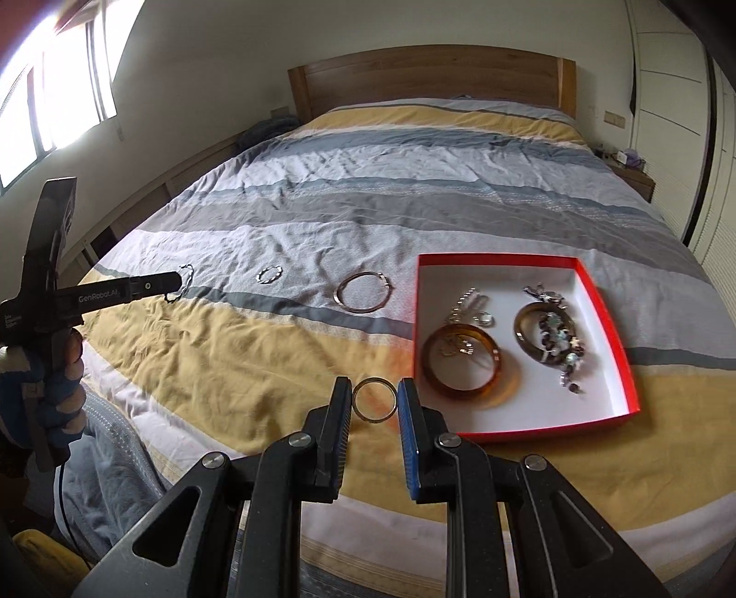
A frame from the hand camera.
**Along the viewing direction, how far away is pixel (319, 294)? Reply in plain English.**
The distance between the lens and pixel (319, 294) is 13.9in.

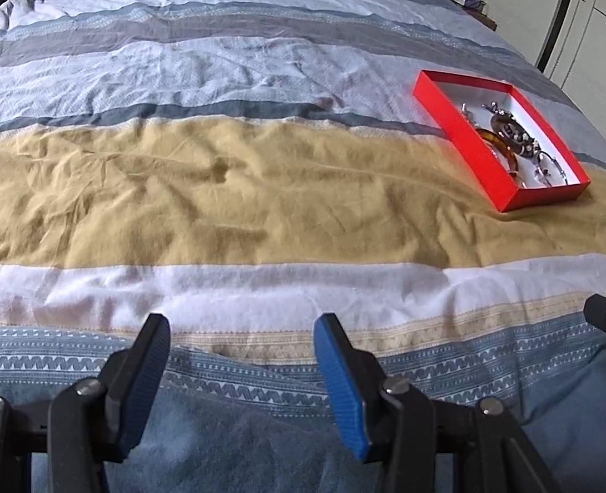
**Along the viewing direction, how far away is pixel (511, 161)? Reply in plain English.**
The distance between the lens and pixel (511, 161) is 14.0in.

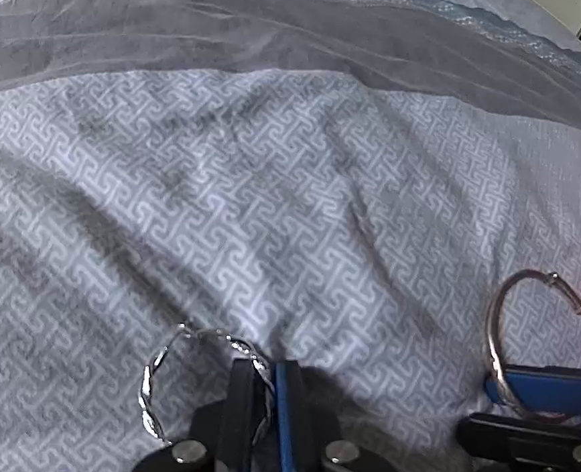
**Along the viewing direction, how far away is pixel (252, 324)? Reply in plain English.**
The distance between the lens and pixel (252, 324) is 4.3in.

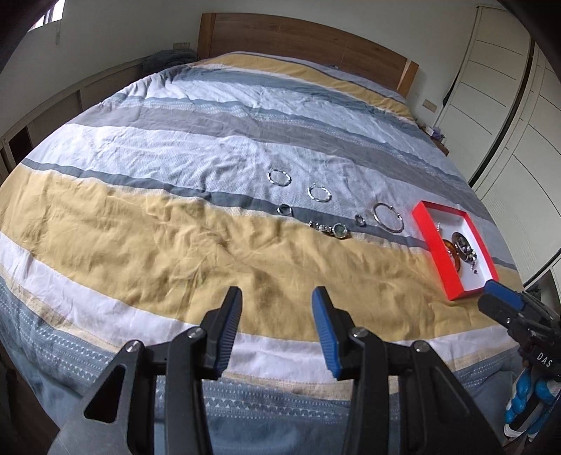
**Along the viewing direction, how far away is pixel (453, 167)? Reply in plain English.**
The distance between the lens and pixel (453, 167) is 29.1in.

